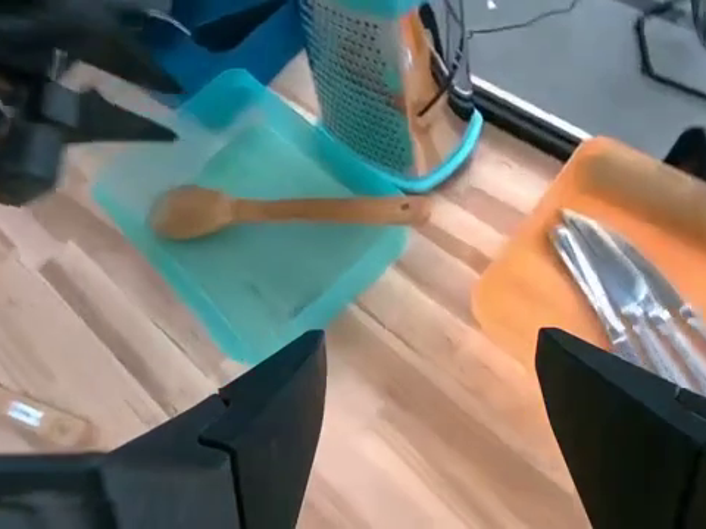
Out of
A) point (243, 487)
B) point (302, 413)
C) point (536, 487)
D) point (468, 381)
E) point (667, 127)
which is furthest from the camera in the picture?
point (667, 127)

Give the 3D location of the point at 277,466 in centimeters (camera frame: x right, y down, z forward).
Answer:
(-1.1, 3.1, 7.3)

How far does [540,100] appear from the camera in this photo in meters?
1.520

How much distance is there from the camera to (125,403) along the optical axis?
43.6 centimetres

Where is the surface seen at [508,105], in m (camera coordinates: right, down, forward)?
(0.156, -0.160, 0.464)

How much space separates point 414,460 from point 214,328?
215 millimetres

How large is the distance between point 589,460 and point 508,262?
0.325 meters

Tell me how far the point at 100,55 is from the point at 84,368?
0.920 ft

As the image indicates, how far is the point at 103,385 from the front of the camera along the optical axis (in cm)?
44.7

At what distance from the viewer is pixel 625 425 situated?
6.9cm

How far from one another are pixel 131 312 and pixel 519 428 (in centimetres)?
36.8

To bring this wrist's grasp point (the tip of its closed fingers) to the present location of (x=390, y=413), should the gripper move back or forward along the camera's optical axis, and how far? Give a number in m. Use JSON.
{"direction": "forward", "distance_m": 0.276}

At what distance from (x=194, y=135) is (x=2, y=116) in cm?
26.3

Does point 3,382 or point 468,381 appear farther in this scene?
point 3,382

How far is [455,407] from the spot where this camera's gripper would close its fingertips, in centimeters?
29.1

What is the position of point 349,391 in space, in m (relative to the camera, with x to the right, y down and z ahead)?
(-0.002, 0.106, 0.399)

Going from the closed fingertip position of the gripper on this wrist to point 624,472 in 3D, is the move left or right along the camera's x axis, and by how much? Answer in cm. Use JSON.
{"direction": "right", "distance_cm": 2.2}

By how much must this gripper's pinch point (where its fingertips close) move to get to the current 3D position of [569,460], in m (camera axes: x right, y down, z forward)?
(0.021, 0.019, -0.021)

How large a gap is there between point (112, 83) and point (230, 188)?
0.246 m

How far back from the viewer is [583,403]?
0.081 meters

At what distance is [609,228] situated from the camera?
399mm

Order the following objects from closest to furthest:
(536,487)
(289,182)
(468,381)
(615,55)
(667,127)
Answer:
1. (536,487)
2. (468,381)
3. (289,182)
4. (667,127)
5. (615,55)

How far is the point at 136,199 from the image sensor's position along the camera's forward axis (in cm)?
52.8

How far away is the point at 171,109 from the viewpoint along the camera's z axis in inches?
22.58

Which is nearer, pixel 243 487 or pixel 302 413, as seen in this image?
pixel 243 487

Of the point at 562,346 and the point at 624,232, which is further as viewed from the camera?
the point at 624,232

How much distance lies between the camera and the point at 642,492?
6.6cm
